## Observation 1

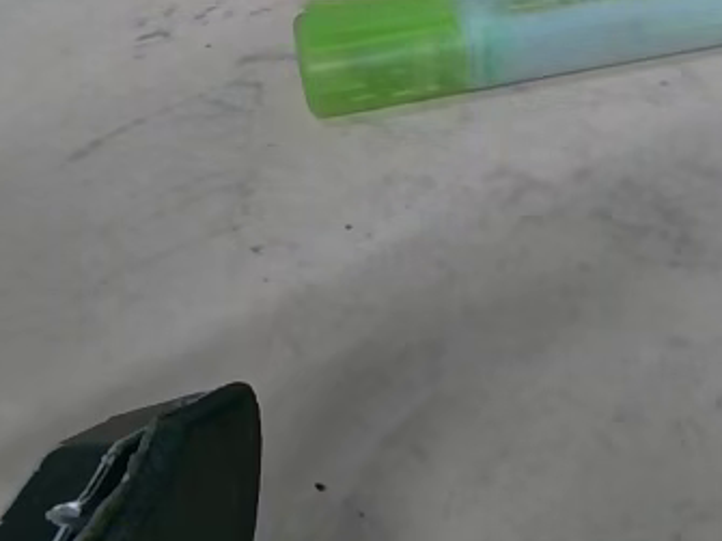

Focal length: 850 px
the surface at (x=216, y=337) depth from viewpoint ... 13.3 cm.
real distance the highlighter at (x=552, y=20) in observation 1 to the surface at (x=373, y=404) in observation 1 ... 9.7 cm.
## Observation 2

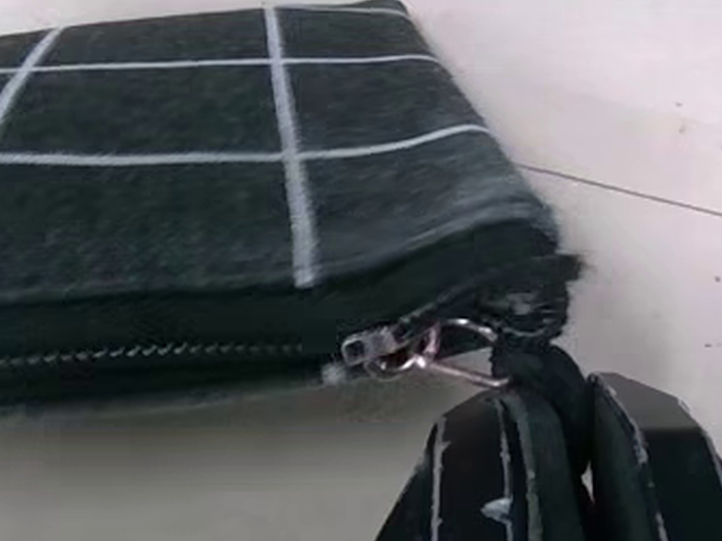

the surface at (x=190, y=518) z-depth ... 13.0 cm.
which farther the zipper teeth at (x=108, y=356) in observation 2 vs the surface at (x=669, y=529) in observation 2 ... The zipper teeth at (x=108, y=356) in observation 2.
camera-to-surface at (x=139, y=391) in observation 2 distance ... 10.6 cm.
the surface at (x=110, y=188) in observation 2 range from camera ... 11.8 cm.
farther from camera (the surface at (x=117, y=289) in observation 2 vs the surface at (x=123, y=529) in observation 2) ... The surface at (x=123, y=529) in observation 2.
